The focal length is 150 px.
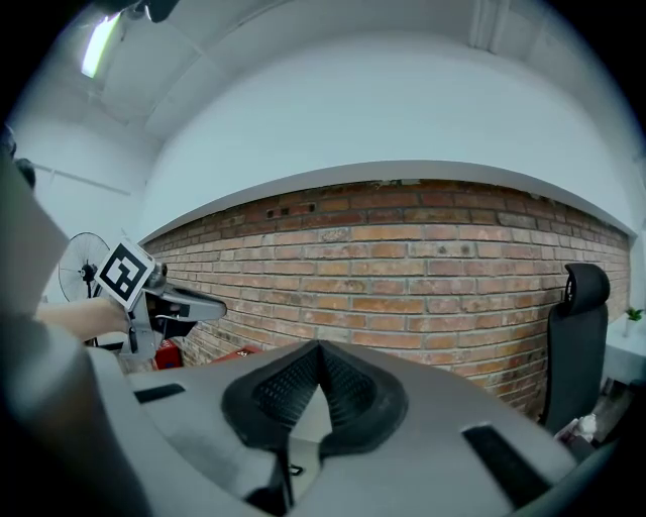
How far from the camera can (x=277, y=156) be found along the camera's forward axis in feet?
1.509

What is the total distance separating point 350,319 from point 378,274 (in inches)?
6.78

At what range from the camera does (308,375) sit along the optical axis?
90mm

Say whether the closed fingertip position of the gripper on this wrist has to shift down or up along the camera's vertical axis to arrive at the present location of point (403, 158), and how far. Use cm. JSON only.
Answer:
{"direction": "up", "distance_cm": 33.4}

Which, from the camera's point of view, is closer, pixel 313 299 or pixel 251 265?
pixel 313 299

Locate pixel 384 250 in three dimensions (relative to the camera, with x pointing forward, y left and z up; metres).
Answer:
(0.465, -0.191, 0.039)

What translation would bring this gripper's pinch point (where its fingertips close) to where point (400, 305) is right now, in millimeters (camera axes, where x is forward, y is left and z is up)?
(330, -244, -78)

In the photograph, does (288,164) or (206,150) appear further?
(206,150)

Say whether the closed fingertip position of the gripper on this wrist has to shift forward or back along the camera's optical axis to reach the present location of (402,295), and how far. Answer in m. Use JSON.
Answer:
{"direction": "forward", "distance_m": 0.331}

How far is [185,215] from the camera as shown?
0.668 m

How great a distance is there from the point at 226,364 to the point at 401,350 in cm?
51.8

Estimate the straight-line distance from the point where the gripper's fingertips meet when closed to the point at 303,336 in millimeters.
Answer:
477

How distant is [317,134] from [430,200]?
1.419ft

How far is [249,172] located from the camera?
0.494 m

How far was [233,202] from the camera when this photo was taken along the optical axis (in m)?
0.591

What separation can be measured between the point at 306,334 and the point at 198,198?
81.2 cm

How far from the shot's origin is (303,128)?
17.29 inches

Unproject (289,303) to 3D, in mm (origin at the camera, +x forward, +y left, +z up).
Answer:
(553, 129, -150)

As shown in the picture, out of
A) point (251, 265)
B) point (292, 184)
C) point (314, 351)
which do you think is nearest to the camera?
point (314, 351)

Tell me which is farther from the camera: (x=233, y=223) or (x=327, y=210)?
(x=233, y=223)

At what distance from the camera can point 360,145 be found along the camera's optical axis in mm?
371

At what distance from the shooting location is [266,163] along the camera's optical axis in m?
0.471

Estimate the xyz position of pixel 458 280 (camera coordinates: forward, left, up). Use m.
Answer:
(0.383, -0.419, -0.053)

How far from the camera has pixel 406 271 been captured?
0.439m

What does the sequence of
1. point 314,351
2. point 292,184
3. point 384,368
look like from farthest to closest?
1. point 292,184
2. point 314,351
3. point 384,368

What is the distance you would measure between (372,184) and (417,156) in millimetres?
184

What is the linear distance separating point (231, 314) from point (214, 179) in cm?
64.3
